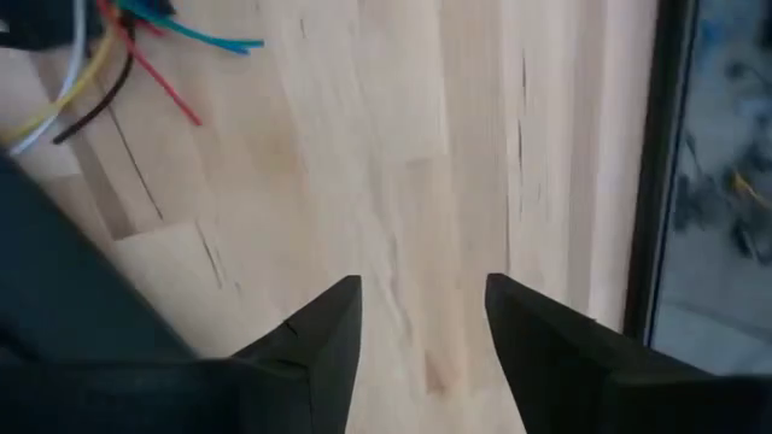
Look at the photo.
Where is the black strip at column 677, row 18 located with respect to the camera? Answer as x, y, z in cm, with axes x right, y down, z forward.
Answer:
[20.1, -14.0, 26.9]
